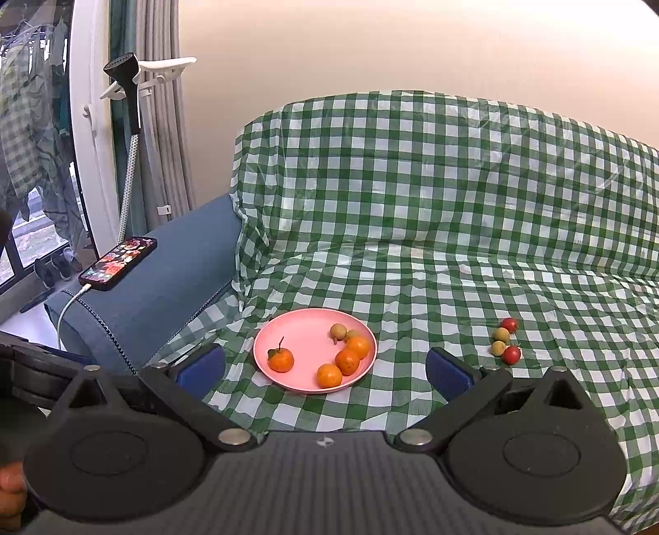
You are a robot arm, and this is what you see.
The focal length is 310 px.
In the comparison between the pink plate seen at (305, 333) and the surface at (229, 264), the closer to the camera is the pink plate seen at (305, 333).
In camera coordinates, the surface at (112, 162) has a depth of 89.4 centimeters.
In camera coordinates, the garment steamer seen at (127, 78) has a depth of 61.4 centimeters.
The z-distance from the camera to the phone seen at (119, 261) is 43.4 centimeters.
